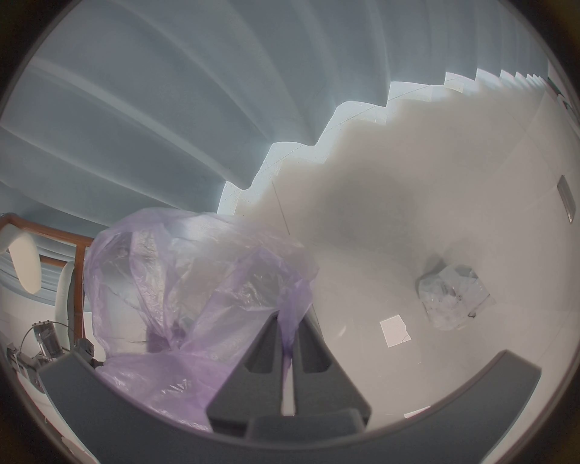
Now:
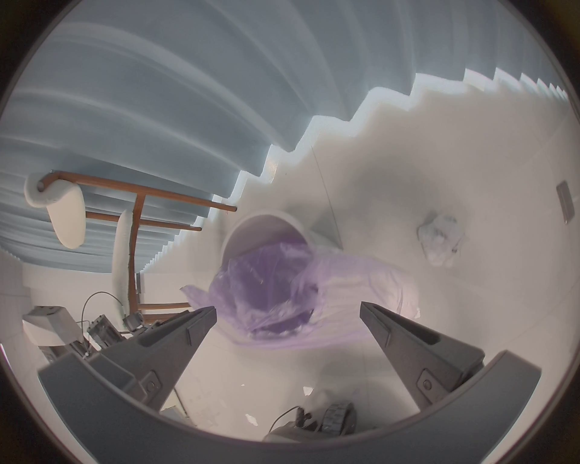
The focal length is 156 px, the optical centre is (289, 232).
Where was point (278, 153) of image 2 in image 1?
[234, 190]
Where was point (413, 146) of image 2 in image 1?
[399, 167]
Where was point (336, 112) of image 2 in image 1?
[298, 136]
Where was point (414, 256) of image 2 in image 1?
[413, 318]
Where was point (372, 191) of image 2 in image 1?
[351, 234]
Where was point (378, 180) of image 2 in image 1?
[358, 218]
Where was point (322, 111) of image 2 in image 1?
[281, 137]
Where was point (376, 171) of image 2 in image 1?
[353, 206]
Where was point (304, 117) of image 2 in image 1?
[259, 146]
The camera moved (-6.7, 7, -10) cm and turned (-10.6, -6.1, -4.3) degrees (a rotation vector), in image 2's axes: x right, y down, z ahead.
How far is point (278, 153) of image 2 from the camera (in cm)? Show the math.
In image 1: (234, 190)
Lens distortion: too large to triangulate
Estimated depth ≈ 57.4 cm
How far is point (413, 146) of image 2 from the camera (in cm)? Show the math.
In image 1: (399, 167)
Lens distortion: too large to triangulate
Estimated depth ≈ 31.6 cm
